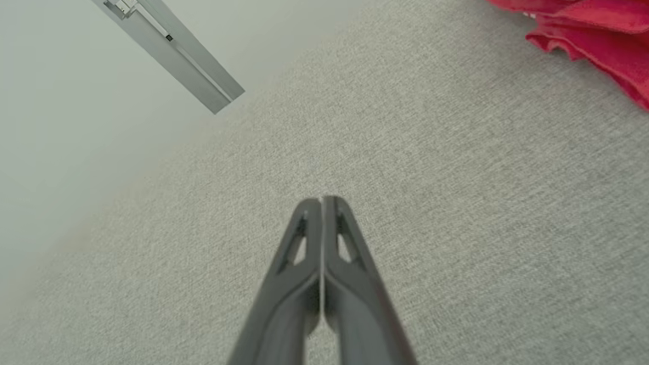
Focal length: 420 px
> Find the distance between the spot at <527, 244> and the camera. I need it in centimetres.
approx. 16.6 centimetres
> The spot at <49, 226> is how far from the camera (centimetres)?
approx. 87.2 centimetres
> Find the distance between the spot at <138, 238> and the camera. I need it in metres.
approx. 0.350 metres
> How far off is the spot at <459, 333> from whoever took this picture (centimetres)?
approx. 16.2 centimetres
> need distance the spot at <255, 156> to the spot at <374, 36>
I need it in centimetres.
approx. 13.6 centimetres
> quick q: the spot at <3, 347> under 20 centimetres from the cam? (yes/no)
no
